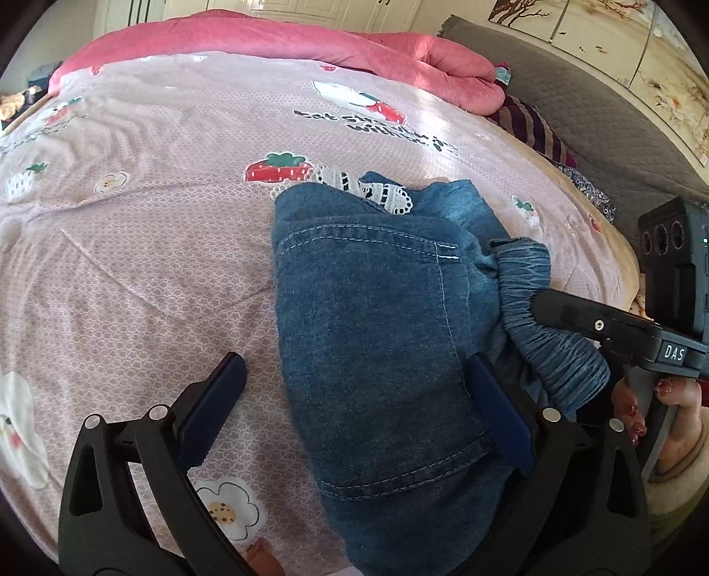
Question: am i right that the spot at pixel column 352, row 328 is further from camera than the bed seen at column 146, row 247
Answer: no

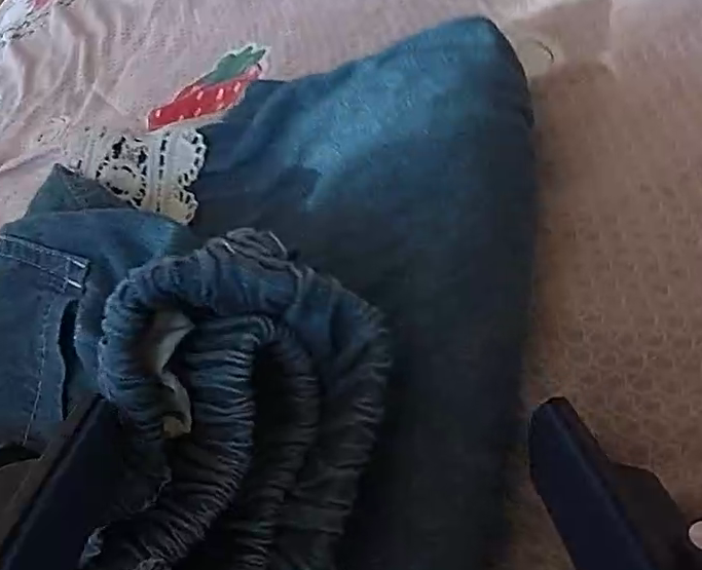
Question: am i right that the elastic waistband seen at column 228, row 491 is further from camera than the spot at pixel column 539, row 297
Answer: no

